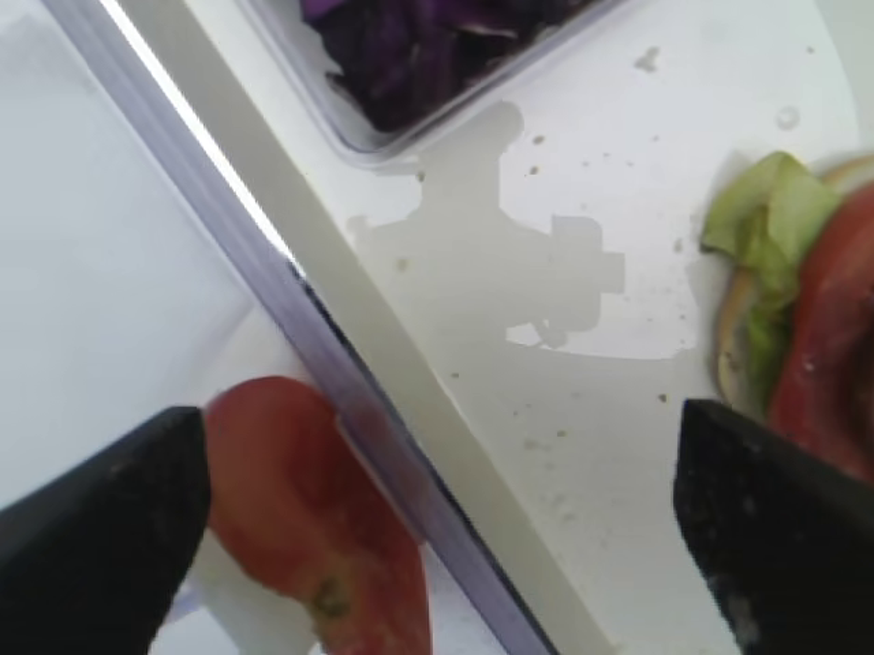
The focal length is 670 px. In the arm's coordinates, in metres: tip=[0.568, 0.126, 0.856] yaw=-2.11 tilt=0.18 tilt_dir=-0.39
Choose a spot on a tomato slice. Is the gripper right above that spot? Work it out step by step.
Tomato slice: pixel (298, 515)
Where the gripper would land: (446, 346)
Error right in the picture ≈ -0.033 m
Error up in the picture ≈ -0.025 m
Picture right, in the arm's axes = (cos(yaw), sin(yaw)) = (cos(-2.11), sin(-2.11)) = (-0.513, -0.858)
Picture up, in the arm's axes = (-sin(yaw), cos(yaw)) = (0.858, -0.513)
Move = error right × picture right + error up × picture up = -0.033 × (-0.513, -0.858) + (-0.025) × (0.858, -0.513) = (-0.005, 0.041) m
New position = tip + move = (0.568, 0.126) + (-0.005, 0.041) = (0.563, 0.167) m
Distance to move = √((-0.005)² + 0.041²) = 0.041 m
Lined up (within 0.02 m)? 0.041 ≥ 0.02, so no
